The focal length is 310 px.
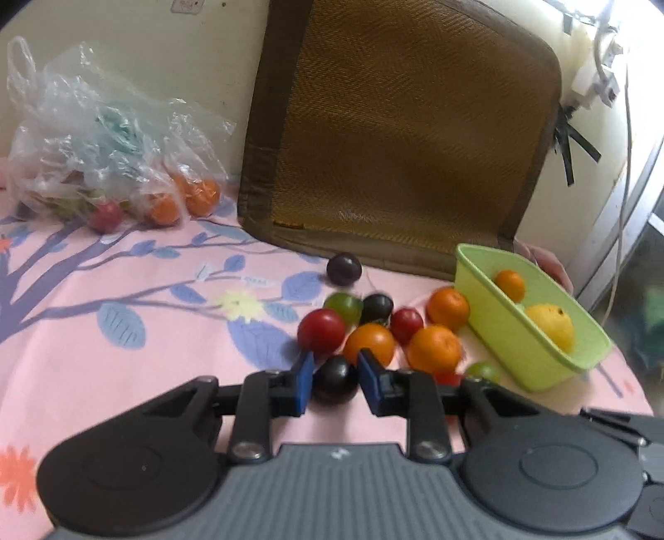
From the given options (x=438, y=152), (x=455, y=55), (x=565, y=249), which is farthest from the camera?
(x=565, y=249)

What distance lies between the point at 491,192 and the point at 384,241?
0.563 feet

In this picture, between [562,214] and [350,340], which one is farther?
[562,214]

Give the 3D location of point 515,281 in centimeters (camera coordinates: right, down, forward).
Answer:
(20.0, -0.4, 31.0)

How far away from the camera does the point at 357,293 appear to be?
25.0 cm

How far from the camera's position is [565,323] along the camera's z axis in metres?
0.212

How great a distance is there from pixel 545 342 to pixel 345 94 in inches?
11.17

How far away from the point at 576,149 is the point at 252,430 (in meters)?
0.568

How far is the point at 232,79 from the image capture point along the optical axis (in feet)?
0.804

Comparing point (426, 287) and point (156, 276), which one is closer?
point (156, 276)

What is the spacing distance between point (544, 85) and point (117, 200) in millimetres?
494

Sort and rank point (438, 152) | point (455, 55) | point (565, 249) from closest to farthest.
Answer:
point (455, 55) → point (438, 152) → point (565, 249)

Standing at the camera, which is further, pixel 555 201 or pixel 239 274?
pixel 555 201

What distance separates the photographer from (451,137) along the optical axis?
1.012ft

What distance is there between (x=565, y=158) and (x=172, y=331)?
55.1cm

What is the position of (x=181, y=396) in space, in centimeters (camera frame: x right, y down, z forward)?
(-4.8, 3.4, 8.1)

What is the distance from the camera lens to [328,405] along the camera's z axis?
157mm

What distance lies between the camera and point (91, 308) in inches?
5.63

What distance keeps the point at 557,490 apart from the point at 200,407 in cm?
8.8

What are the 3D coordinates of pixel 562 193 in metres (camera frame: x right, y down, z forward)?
(0.382, -0.157, 0.411)

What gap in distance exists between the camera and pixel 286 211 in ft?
1.058

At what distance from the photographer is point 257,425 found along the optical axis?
69 mm

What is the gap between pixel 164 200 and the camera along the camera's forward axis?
22.9 cm
